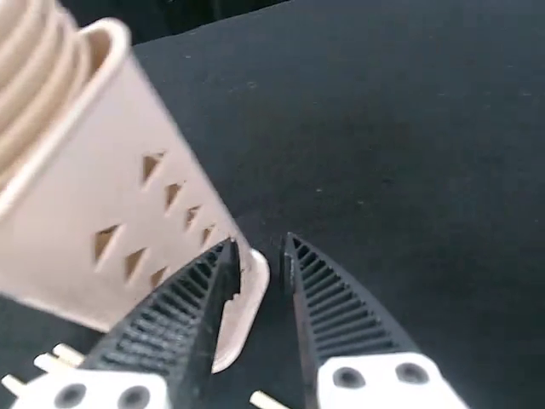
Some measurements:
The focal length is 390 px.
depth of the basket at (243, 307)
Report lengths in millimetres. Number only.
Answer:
212
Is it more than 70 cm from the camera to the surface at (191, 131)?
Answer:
no
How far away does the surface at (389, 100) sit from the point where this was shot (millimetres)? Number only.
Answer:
265
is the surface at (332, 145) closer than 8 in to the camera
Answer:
no
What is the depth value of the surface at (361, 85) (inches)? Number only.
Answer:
11.0
